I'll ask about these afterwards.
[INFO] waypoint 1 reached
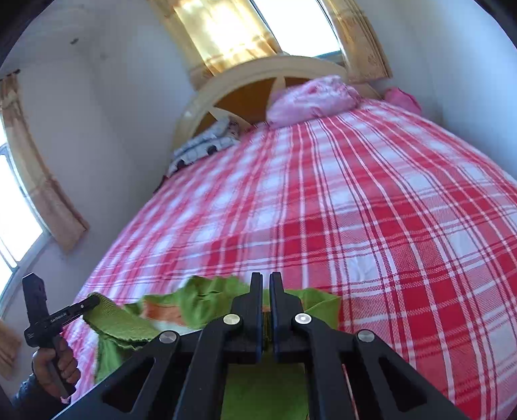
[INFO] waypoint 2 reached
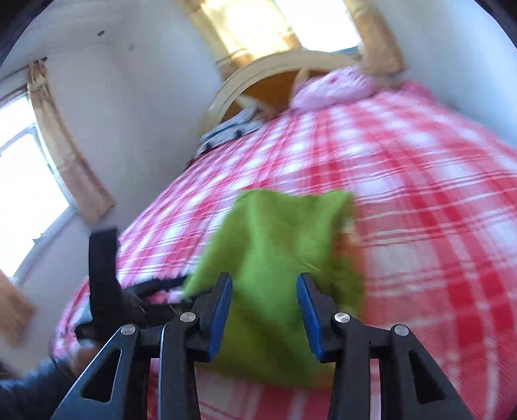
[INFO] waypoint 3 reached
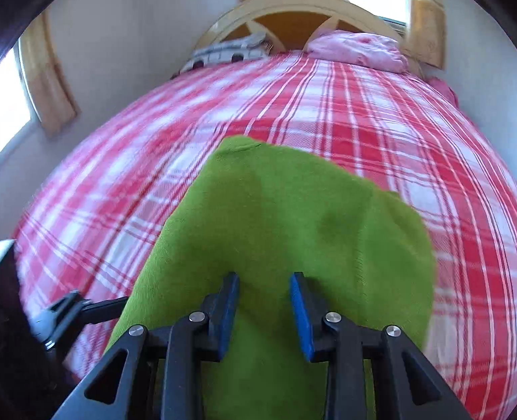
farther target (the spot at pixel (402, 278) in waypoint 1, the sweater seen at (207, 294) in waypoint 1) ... the sweater seen at (207, 294) in waypoint 1
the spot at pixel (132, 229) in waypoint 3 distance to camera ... 20.8 cm
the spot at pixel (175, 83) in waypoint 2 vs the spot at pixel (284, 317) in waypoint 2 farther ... the spot at pixel (175, 83) in waypoint 2
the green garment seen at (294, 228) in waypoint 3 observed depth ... 13.7 cm
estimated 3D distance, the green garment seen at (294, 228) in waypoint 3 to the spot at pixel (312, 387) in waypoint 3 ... 10.2 cm
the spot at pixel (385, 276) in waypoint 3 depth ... 10.3 cm
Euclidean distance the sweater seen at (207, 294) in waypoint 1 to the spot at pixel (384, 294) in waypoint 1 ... 27.1 cm
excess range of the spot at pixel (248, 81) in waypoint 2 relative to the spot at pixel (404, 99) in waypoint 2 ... 78.9 cm
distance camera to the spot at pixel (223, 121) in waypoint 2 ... 177.4 cm
